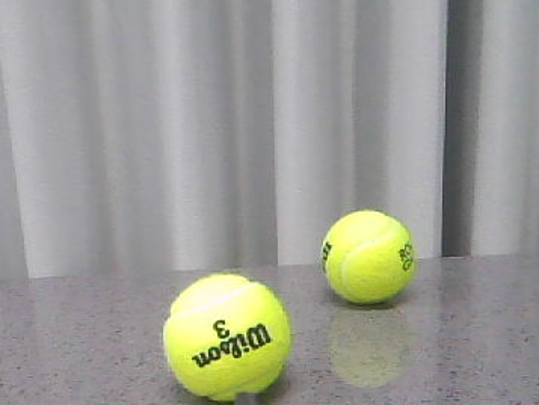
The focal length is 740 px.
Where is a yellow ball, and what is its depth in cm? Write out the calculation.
Position in the image: (227, 325)
Edges: (165, 351), (289, 320)
Size in the image = sqrt((289 - 165)^2 + (351 - 320)^2) = 128 px
Physical size: about 6.8 cm
Depth = focal length * physical size / size in the image = 740 * 6.8 / 128 = 39.3 cm
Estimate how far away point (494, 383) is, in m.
0.406
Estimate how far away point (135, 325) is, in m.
0.537
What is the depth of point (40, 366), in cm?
47.3
